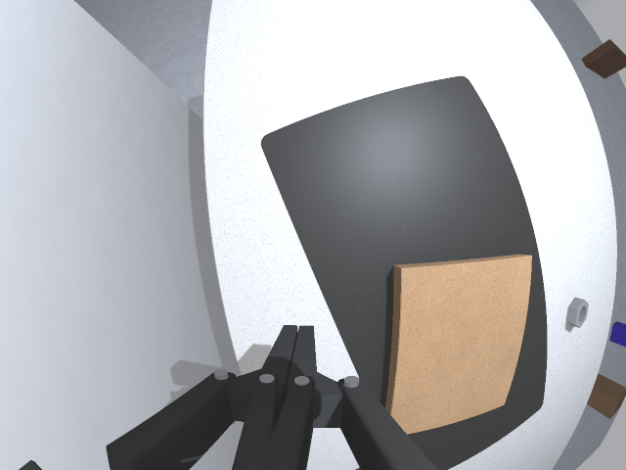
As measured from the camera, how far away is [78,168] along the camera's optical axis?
0.265 metres

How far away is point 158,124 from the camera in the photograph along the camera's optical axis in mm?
517

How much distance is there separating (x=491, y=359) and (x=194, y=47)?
1.675m

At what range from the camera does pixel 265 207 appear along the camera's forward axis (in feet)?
0.716

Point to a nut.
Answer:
(575, 310)

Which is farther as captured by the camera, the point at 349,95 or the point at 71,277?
the point at 71,277

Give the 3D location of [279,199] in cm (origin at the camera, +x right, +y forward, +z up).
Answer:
(-3.0, 21.8, 3.2)

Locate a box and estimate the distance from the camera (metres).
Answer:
(455,338), 0.189 metres

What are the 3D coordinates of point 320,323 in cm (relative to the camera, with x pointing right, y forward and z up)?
(0.7, 21.7, -8.2)

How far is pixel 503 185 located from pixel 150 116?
0.720 m

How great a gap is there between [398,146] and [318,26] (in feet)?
0.582

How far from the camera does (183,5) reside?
0.993m

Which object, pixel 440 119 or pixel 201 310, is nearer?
pixel 440 119

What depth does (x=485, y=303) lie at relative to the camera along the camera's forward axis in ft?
0.615

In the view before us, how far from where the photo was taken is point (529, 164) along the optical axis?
20.7 cm

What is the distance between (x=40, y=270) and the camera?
18.1cm

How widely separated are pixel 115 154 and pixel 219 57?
1.060 ft

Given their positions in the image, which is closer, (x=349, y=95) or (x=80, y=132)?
(x=349, y=95)

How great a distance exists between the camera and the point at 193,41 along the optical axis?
3.238ft
